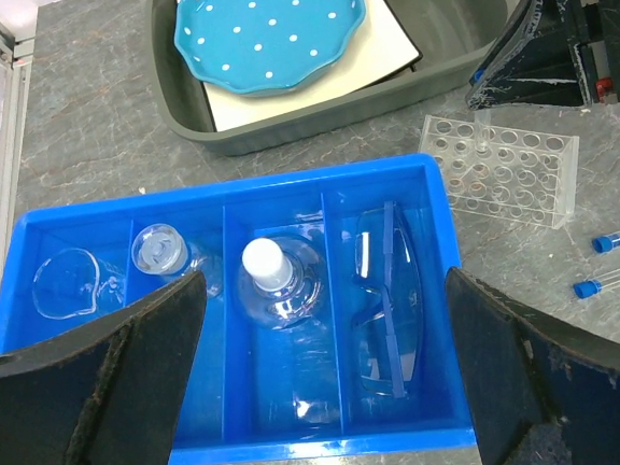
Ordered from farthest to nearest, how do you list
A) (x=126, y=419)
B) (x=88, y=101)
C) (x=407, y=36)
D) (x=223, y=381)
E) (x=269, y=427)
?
(x=88, y=101) > (x=407, y=36) > (x=269, y=427) > (x=223, y=381) > (x=126, y=419)

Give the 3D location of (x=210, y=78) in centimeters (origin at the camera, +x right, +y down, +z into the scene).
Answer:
(-9.8, -15.2, 41.8)

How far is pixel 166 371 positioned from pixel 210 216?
257 millimetres

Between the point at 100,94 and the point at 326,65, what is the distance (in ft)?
0.96

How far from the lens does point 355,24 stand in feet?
1.29

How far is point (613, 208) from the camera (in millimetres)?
355

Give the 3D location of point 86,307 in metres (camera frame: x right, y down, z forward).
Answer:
(-0.198, 0.067, 0.383)

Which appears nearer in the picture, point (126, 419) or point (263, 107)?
point (126, 419)

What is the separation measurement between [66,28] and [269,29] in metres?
0.32

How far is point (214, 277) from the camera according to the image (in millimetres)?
364

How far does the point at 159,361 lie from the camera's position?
0.11 meters

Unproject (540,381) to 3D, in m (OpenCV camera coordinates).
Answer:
(0.045, 0.029, 0.080)

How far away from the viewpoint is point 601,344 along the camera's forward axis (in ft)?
0.26

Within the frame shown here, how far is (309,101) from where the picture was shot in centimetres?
41.0

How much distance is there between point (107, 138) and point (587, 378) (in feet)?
1.70

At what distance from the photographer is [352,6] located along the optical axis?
41.2 centimetres

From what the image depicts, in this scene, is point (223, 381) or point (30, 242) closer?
point (223, 381)

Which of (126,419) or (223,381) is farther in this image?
(223,381)

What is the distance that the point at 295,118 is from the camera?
14.73 inches

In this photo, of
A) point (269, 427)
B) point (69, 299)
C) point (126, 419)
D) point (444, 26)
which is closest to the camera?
point (126, 419)

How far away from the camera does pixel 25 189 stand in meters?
0.48

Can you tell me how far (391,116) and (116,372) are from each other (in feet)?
1.28

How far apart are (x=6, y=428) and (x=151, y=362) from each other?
0.150 feet
